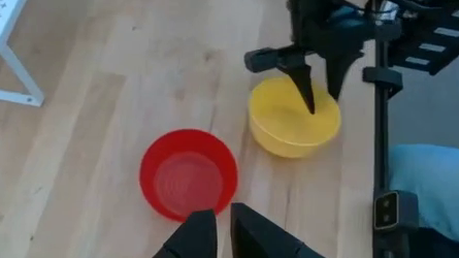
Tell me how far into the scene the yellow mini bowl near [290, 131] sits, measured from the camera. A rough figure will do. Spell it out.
Forty-six centimetres
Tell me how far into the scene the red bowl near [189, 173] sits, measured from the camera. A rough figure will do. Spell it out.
Forty-four centimetres
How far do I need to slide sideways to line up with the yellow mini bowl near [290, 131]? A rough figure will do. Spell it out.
Thirteen centimetres to the right
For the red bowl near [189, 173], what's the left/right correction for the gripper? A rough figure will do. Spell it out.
One centimetre to the left
